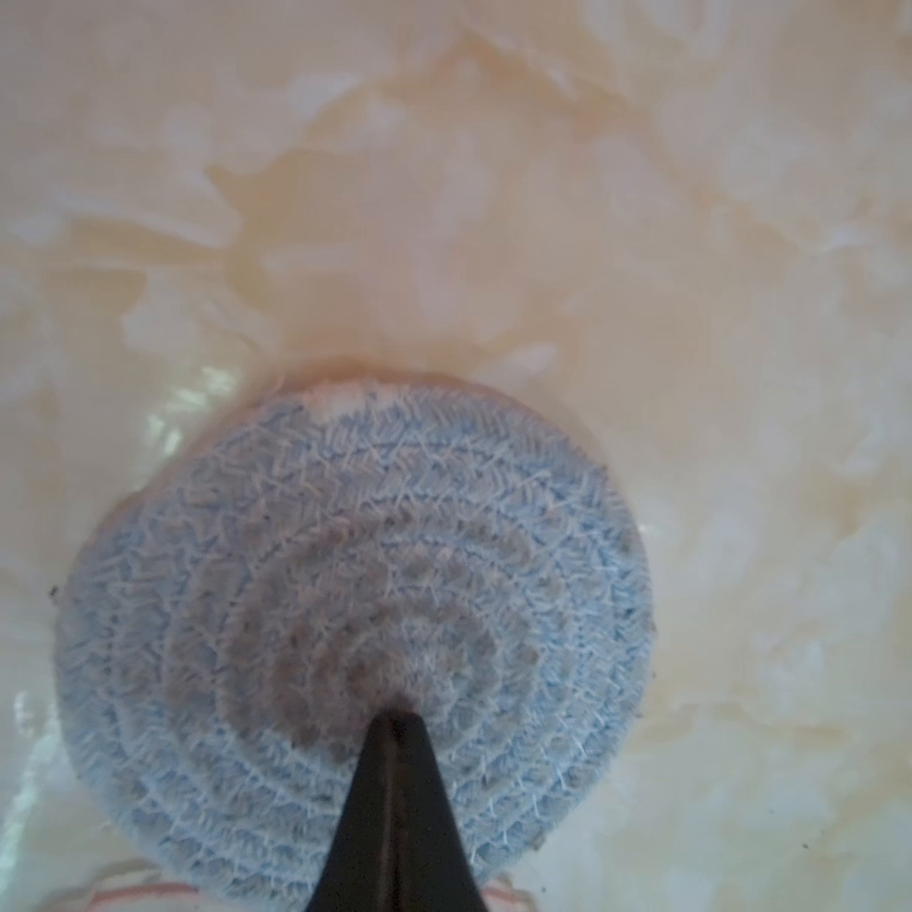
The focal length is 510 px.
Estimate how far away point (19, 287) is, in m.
0.074
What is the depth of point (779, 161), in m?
0.088
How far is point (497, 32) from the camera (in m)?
0.076
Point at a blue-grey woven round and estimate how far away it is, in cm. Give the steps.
Position in the image: (388, 549)
Edges: (57, 685), (649, 593)
Apparent span = √((649 − 57)² + (685 − 593)²) = 599 px
Real span ≈ 10.9 cm
Distance = focal length × real span / apparent span = 510 × 10.9 / 599 = 9.3 cm
